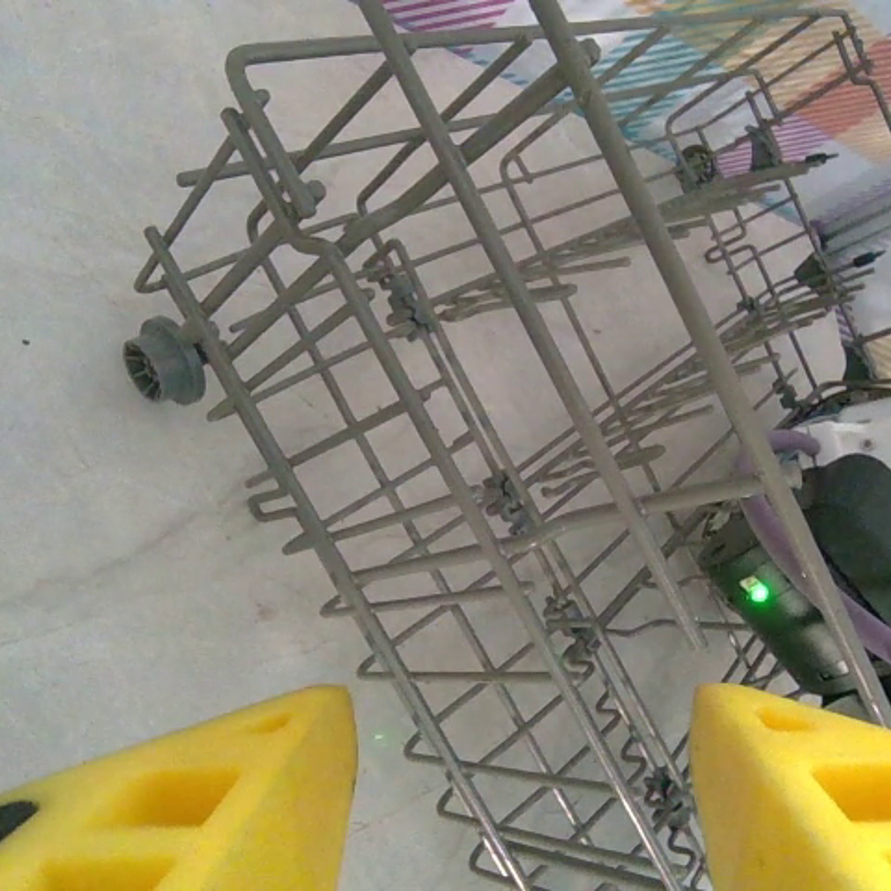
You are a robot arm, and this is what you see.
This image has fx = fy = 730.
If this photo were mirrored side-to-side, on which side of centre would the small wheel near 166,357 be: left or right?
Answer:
Right.
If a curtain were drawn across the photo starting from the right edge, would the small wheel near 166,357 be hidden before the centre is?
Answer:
No.
